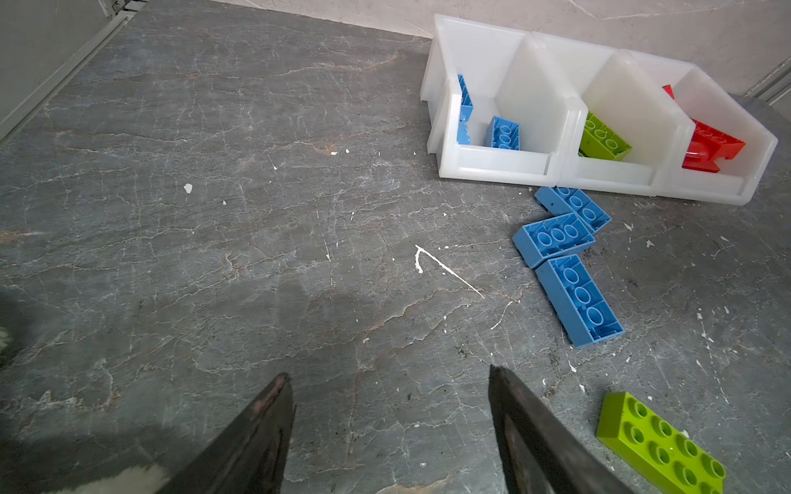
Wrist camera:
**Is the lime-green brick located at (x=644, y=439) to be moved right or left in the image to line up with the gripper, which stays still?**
left

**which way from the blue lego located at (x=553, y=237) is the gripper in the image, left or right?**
left

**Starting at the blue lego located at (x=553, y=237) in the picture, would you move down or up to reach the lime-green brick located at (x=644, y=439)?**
down

